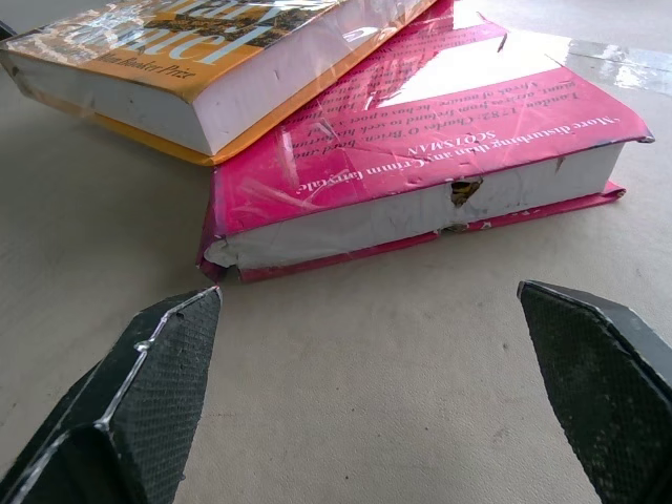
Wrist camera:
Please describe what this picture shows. Two worn paperback-style books, an orange one resting partly on a pink one, lie on a pale surface in front of the two dark jaws of a gripper.
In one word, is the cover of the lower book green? Pink.
What's the distance from my viewpoint to the pink book at column 420, row 169? Use a full sentence. From where the picture was taken, the pink book at column 420, row 169 is about 14.7 centimeters away.
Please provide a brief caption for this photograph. Two worn books before a gripper
